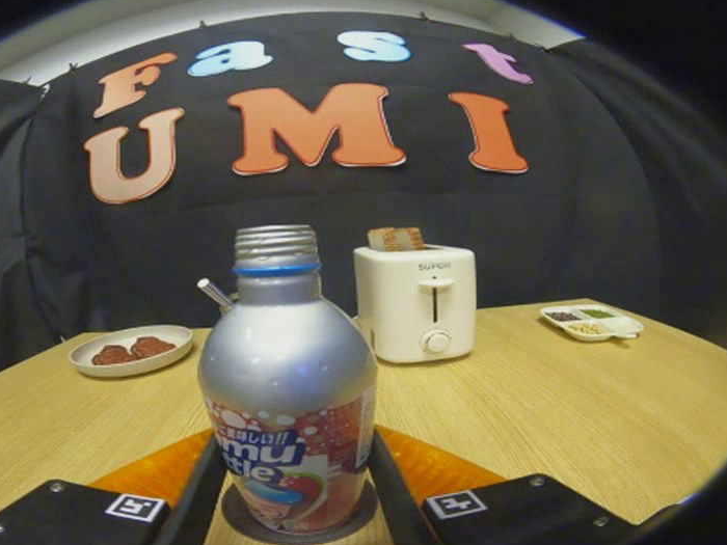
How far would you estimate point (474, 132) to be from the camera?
72.1 cm

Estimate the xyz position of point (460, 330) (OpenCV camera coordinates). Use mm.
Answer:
(121, 77, 401)

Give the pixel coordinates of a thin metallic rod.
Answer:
[214, 294]

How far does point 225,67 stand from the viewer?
26.27 inches

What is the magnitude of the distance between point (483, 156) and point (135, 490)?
852 mm

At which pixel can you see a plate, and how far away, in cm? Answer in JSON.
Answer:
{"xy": [130, 349], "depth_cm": 43.6}

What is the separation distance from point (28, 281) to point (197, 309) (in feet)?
1.820

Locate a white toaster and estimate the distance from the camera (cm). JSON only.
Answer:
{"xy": [414, 303], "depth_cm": 39.7}

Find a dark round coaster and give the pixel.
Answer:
(340, 532)

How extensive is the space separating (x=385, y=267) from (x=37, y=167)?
107.5 cm

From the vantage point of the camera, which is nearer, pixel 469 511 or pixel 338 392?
pixel 469 511

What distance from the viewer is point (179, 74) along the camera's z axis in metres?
0.659

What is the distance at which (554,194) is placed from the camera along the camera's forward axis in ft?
2.457

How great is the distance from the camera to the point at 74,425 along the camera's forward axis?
22.2 cm

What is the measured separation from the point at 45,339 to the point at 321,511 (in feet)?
3.384

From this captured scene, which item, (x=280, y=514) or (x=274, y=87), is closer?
(x=280, y=514)

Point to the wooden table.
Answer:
(579, 416)

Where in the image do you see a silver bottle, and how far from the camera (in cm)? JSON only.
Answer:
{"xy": [288, 374], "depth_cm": 9.4}

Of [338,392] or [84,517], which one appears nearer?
[84,517]

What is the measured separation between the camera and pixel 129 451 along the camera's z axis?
198 mm

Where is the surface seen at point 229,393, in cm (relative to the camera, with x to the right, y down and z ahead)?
(-4.1, 4.3, 9.3)

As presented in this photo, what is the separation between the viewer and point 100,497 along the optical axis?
50 mm

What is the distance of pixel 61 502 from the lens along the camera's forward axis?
41mm
